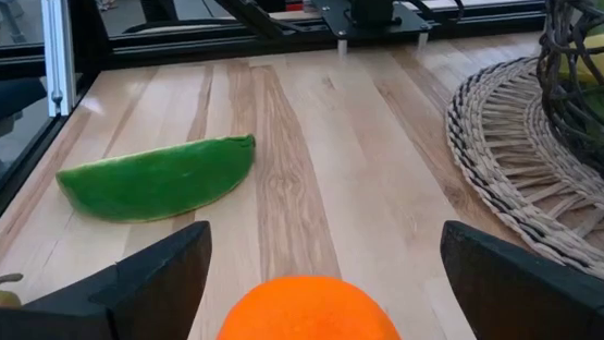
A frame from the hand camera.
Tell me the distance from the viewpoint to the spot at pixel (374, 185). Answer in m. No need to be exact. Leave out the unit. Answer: 0.27
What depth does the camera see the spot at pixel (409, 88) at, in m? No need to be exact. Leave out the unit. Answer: 0.38
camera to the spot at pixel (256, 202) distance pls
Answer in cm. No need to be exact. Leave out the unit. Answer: 26
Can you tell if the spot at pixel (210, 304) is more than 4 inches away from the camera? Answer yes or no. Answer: yes
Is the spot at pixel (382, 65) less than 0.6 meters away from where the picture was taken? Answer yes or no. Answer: yes
